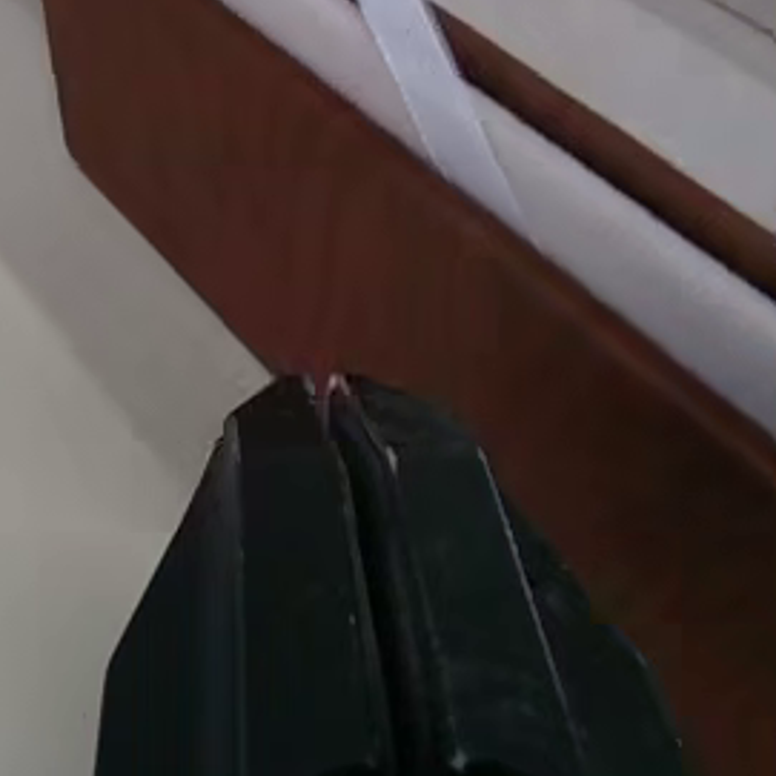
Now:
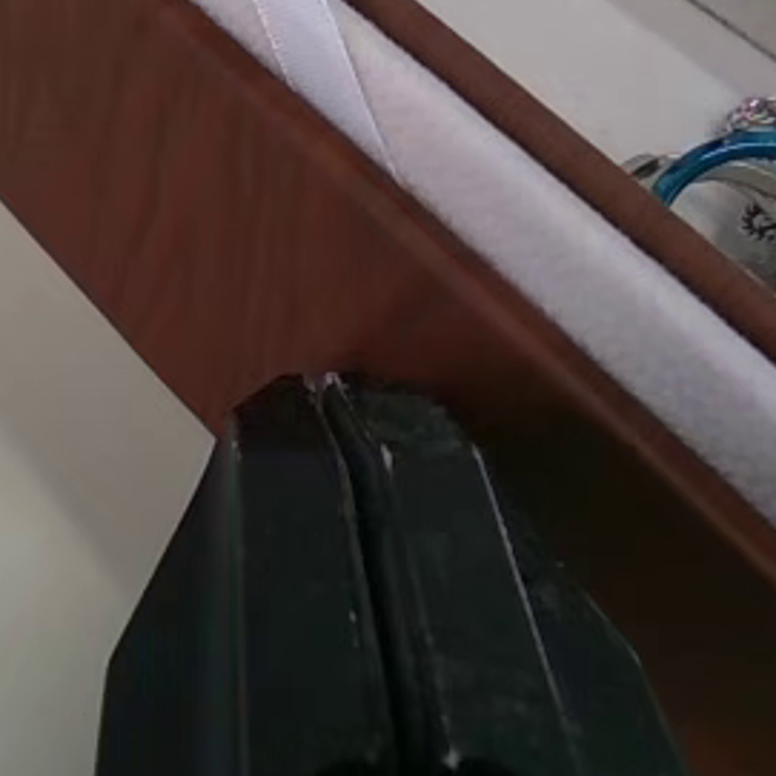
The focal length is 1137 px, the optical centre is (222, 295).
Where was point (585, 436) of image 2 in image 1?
moved
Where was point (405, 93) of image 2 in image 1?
moved
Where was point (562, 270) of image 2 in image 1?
moved
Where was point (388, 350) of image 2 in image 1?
moved
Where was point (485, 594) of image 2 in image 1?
on the gripper
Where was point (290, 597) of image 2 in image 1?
on the gripper
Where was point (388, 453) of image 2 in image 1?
on the gripper
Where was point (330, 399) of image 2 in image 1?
on the gripper
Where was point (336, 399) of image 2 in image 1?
on the gripper
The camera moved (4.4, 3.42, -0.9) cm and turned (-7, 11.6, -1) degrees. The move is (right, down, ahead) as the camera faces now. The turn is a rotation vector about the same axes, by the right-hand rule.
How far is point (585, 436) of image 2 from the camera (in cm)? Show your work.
In image 1: it moved, so can't triangulate
Estimated depth ≈ 8.2 cm
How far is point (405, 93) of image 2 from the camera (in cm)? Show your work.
In image 1: it moved, so can't triangulate
Estimated depth ≈ 8.4 cm
